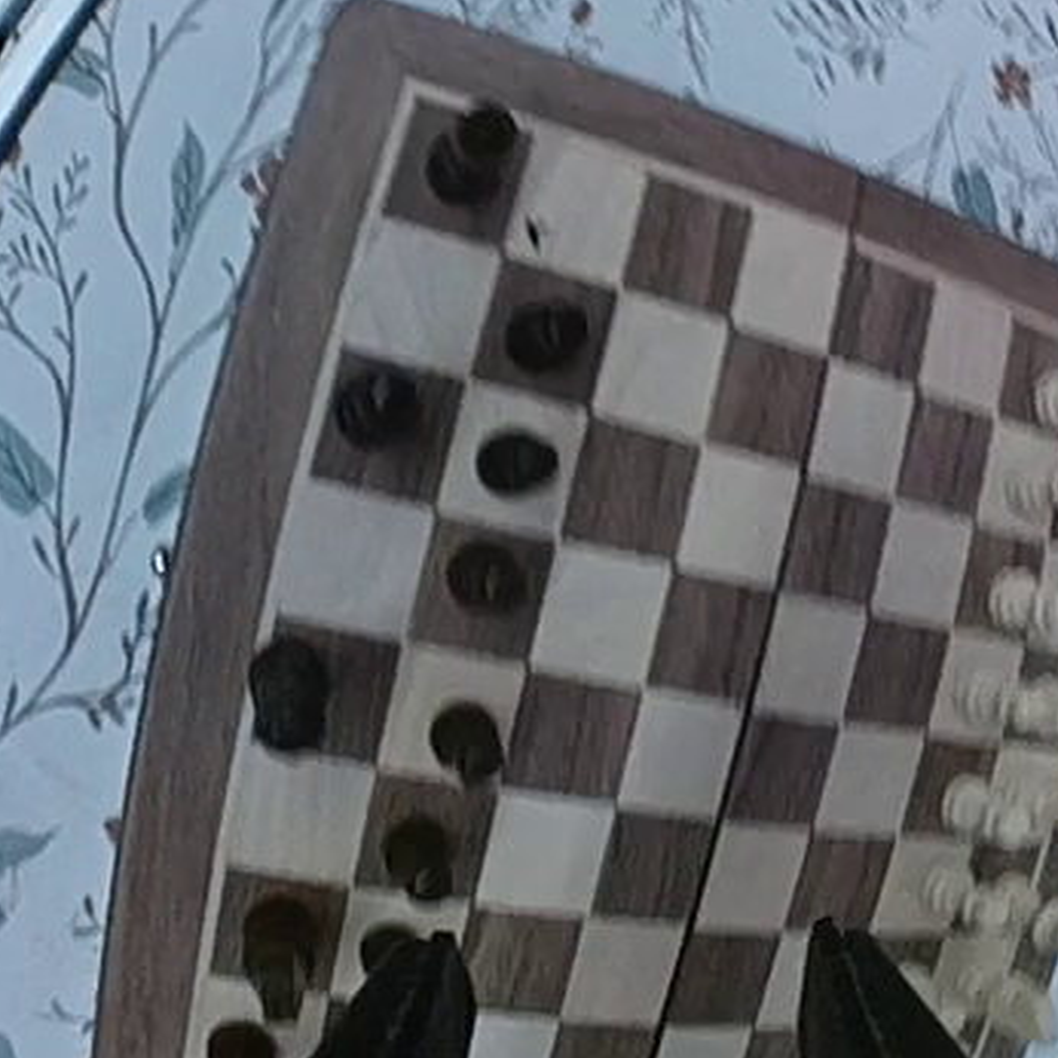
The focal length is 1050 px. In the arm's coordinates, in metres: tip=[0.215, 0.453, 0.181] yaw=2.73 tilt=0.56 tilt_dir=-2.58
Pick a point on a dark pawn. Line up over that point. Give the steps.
Dark pawn: pixel (288, 680)
Where the gripper would land: (415, 688)
Offset right in the image ≈ -0.028 m
Offset up in the image ≈ 0.004 m
Image right, in the arm's axes = (cos(yaw), sin(yaw)) = (cos(2.73), sin(2.73)) = (-0.916, 0.400)
Image up, in the arm's axes = (-sin(yaw), cos(yaw)) = (-0.400, -0.916)
Move = offset right × image right + offset up × image up = -0.028 × (-0.916, 0.400) + 0.004 × (-0.400, -0.916) = (0.024, -0.015) m
Goal = tip + move = (0.215, 0.453) + (0.024, -0.015) = (0.239, 0.438) m
Length of the move = √(0.024² + (-0.015)²) = 0.028 m
Lined up to begin with (within 0.02 m)? 0.028 ≥ 0.02, so no
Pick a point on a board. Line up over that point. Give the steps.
Board: pixel (790, 420)
Where the gripper would land: (415, 688)
Offset right in the image ≈ 0.096 m
Offset up in the image ≈ 0.060 m
Image right, in the arm's axes = (cos(yaw), sin(yaw)) = (cos(2.73), sin(2.73)) = (-0.916, 0.400)
Image up, in the arm's axes = (-sin(yaw), cos(yaw)) = (-0.400, -0.916)
Move = offset right × image right + offset up × image up = 0.096 × (-0.916, 0.400) + 0.060 × (-0.400, -0.916) = (-0.112, -0.017) m
Goal = tip + move = (0.215, 0.453) + (-0.112, -0.017) = (0.103, 0.436) m
Length of the move = √((-0.112)² + (-0.017)²) = 0.113 m
Lined up to begin with (within 0.02 m)? 0.113 ≥ 0.02, so no
